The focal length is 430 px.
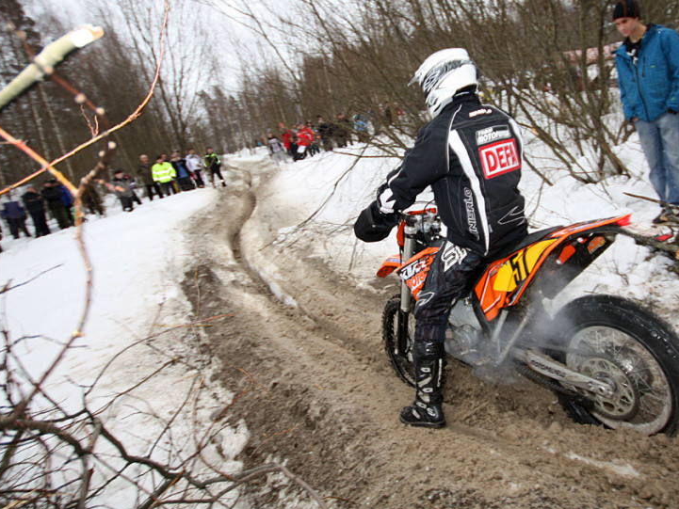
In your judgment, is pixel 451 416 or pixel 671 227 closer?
pixel 451 416

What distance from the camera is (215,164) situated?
57.4 ft

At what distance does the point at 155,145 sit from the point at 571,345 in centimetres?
2791

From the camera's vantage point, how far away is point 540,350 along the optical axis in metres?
2.72

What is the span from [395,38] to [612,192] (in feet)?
12.1

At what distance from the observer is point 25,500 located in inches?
61.7

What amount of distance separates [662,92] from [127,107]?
21.9 meters

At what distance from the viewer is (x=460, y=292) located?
2829 millimetres

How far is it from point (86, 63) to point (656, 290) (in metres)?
20.2

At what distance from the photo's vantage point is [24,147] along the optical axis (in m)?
1.01

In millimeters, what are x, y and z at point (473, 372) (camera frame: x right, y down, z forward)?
(1006, 890, 3225)

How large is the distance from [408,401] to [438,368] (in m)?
0.50

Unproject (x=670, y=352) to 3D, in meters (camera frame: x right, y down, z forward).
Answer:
(1.63, 0.49, 2.14)

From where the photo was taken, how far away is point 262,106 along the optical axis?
26.8 ft

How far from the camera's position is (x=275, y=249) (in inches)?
286

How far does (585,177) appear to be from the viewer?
20.7 ft

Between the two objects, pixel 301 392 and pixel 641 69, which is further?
pixel 641 69

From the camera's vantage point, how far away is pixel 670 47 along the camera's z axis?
13.5ft

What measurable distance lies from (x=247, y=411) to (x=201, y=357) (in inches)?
43.9

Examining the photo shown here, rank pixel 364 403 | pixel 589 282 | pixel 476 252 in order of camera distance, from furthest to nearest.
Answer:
pixel 589 282, pixel 364 403, pixel 476 252

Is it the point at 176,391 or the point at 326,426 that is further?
the point at 176,391

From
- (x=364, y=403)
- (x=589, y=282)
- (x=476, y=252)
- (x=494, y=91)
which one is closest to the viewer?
(x=476, y=252)

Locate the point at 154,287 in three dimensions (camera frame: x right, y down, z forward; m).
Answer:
(-2.70, 0.49, 6.17)
